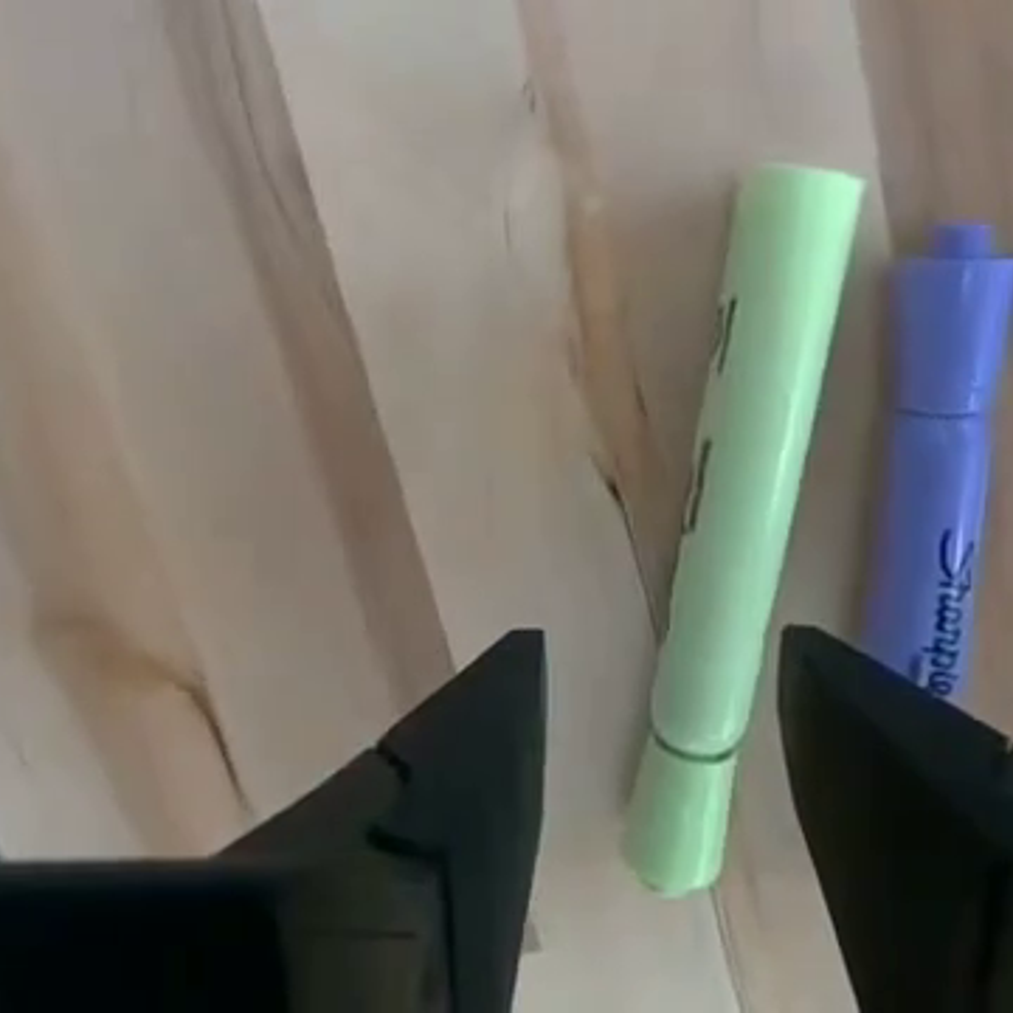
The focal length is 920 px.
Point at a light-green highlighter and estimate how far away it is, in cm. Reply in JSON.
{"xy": [733, 521], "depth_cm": 14.7}
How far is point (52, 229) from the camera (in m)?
0.141
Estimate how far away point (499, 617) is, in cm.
16.1
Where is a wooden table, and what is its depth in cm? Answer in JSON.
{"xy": [91, 423], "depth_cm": 14.9}
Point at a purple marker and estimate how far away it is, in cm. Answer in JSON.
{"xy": [932, 462], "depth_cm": 14.2}
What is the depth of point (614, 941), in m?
0.180
